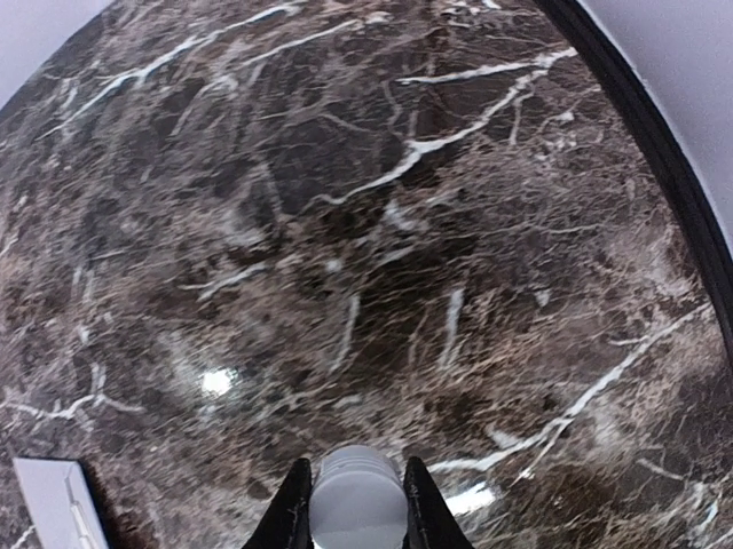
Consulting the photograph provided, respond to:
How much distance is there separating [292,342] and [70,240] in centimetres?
20.5

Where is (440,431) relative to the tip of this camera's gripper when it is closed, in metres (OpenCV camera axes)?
(0.043, 0.029, 0.096)

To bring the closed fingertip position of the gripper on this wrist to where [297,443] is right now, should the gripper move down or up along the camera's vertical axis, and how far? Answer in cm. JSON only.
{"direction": "down", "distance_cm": 4.1}

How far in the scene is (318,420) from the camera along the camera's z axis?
20.2 cm

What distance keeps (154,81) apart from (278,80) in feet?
0.368

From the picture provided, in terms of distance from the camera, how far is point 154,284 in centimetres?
23.1

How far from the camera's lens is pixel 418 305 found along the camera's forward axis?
19.8 cm

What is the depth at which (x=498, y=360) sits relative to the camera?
187mm

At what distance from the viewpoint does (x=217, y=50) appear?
24.2 centimetres

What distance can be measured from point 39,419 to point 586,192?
437 millimetres

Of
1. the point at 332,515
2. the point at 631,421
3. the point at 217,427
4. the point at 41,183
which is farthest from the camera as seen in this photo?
the point at 41,183

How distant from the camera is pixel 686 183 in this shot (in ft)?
0.583

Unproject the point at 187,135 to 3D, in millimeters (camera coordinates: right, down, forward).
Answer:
(-114, -95, 238)

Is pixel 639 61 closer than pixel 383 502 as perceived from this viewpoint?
No

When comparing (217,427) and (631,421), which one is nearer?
(631,421)

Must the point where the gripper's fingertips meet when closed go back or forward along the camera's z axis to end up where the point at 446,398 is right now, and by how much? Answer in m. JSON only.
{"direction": "forward", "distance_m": 0.097}

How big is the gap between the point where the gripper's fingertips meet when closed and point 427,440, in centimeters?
10.8

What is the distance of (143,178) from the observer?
241 mm

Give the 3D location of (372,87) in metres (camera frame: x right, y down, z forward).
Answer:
(0.010, -0.112, 0.215)

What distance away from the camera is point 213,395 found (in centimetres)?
21.5

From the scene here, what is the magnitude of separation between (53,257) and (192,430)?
7.40 inches

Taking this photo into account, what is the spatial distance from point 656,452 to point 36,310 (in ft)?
1.500

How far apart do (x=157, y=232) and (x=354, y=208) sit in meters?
0.132

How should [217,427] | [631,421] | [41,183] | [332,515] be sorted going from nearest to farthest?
[332,515] → [631,421] → [217,427] → [41,183]

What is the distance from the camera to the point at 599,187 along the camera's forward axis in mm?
185

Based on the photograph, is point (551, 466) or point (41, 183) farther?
point (41, 183)

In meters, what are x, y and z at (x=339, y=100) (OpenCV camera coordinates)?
(-0.010, -0.105, 0.219)
